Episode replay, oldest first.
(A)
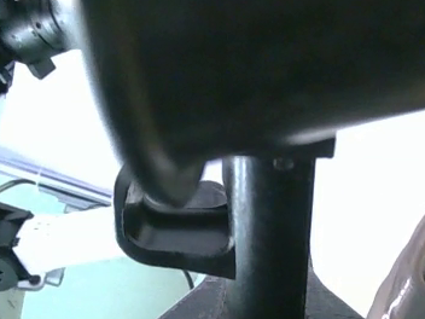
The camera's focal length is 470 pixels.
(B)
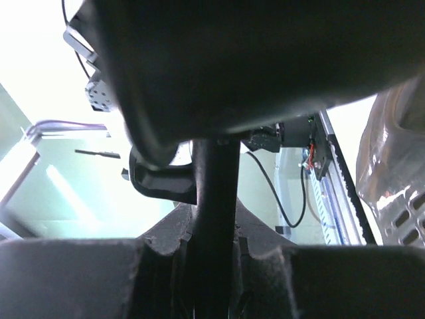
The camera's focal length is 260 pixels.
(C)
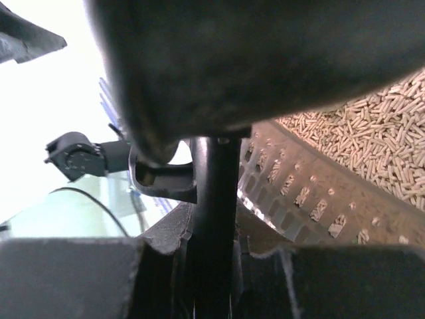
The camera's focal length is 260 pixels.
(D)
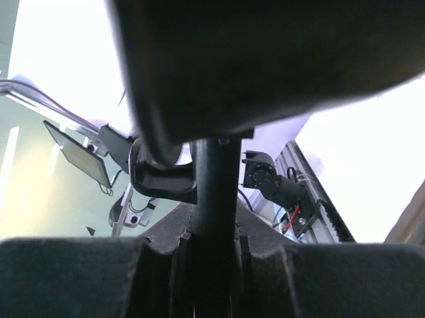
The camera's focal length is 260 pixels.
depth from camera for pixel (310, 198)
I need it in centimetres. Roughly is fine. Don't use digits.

fifty-two centimetres

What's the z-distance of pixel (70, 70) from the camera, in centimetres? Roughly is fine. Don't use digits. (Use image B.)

eighty-one centimetres

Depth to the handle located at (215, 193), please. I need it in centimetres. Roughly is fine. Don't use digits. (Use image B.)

eight centimetres

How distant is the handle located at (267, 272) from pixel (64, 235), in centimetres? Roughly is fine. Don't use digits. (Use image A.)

fifty-six centimetres

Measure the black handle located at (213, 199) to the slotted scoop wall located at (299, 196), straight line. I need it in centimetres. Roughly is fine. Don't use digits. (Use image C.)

six centimetres

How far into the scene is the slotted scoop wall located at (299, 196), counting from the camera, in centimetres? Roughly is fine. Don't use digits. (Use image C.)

twelve centimetres

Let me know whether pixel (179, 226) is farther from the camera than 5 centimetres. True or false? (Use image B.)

true

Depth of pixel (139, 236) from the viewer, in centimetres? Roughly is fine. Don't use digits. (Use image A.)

ten centimetres

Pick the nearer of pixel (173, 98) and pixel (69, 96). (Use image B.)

pixel (173, 98)

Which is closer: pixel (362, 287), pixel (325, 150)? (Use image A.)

pixel (325, 150)

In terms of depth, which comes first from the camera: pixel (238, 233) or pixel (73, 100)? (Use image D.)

pixel (238, 233)

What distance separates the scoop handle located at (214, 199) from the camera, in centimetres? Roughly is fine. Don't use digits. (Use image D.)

eight centimetres

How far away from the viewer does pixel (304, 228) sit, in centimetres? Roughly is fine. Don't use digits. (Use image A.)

seven centimetres

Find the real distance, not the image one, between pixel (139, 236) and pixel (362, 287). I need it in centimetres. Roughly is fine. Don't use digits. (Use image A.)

thirty-four centimetres

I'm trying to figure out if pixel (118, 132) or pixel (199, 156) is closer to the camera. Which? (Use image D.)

pixel (199, 156)

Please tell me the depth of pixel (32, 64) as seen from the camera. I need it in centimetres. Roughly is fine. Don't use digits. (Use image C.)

sixty-one centimetres

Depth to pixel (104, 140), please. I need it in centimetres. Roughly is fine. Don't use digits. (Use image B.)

ninety-seven centimetres

